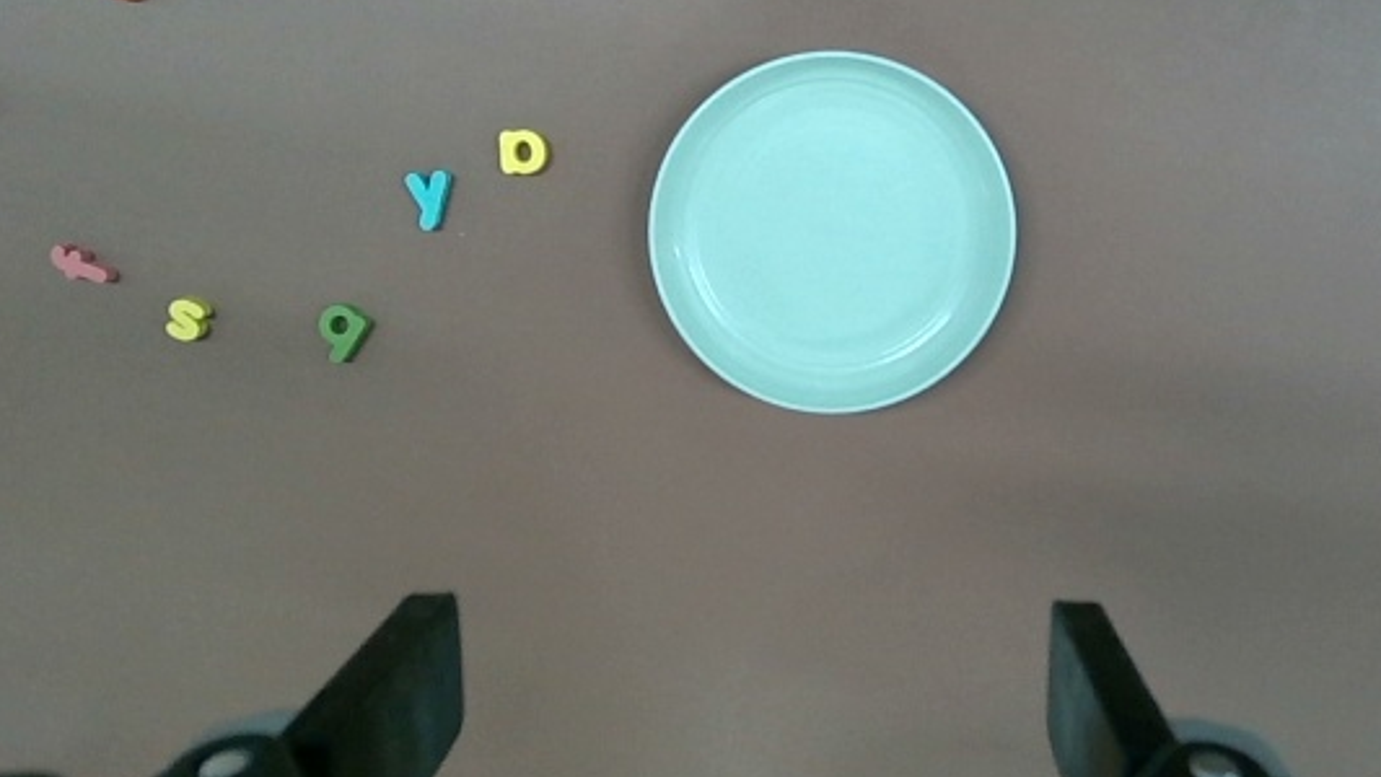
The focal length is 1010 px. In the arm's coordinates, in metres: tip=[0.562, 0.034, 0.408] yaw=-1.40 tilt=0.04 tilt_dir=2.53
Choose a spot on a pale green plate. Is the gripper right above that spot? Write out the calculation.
Pale green plate: pixel (830, 231)
Spot straight below the gripper: (823, 260)
Offset right in the picture ≈ 0.004 m
Offset up in the picture ≈ 0.017 m
Picture right, in the arm's axes = (cos(yaw), sin(yaw)) = (cos(-1.40), sin(-1.40)) = (0.170, -0.985)
Picture up, in the arm's axes = (-sin(yaw), cos(yaw)) = (0.985, 0.170)
Move = offset right × picture right + offset up × picture up = 0.004 × (0.170, -0.985) + 0.017 × (0.985, 0.170) = (0.017, -0.001) m
New position = tip + move = (0.562, 0.034) + (0.017, -0.001) = (0.579, 0.033) m
Length of the move = √(0.017² + (-0.001)²) = 0.017 m
Lined up (within 0.02 m)? 0.017 < 0.02, so yes
